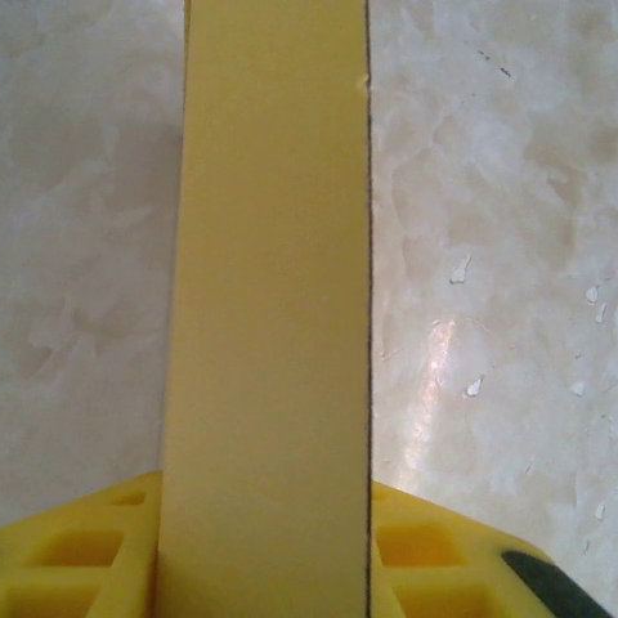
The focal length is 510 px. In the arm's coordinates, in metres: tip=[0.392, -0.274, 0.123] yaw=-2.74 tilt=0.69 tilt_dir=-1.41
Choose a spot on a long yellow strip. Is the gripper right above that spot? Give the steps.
Long yellow strip: pixel (265, 502)
Where the gripper would land: (243, 498)
Error right in the image ~ -0.004 m
Error up in the image ~ 0.004 m
Image right, in the arm's axes = (cos(yaw), sin(yaw)) = (cos(-2.74), sin(-2.74)) = (-0.920, -0.391)
Image up, in the arm's axes = (-sin(yaw), cos(yaw)) = (0.391, -0.920)
Move = error right * image right + error up * image up = -0.004 * (-0.920, -0.391) + 0.004 * (0.391, -0.920) = (0.005, -0.002) m
New position = tip + move = (0.392, -0.274) + (0.005, -0.002) = (0.397, -0.276) m
Distance to move = sqrt(0.005**2 + (-0.002)**2) = 0.005 m
Lined up (within 0.02 m)? 0.005 < 0.02, so yes
